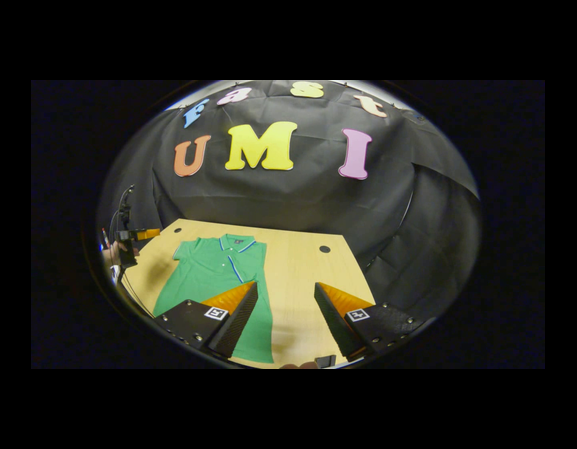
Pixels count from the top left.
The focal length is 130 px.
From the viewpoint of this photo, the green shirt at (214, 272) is 0.38 meters away.
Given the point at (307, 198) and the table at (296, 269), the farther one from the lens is the point at (307, 198).
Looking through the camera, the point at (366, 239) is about 0.70 meters away.
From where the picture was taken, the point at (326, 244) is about 0.61 meters away.
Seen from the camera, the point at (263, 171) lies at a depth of 0.56 meters.
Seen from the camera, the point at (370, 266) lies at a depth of 0.81 meters.
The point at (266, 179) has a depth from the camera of 0.57 meters.
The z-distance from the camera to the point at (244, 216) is 0.68 meters.
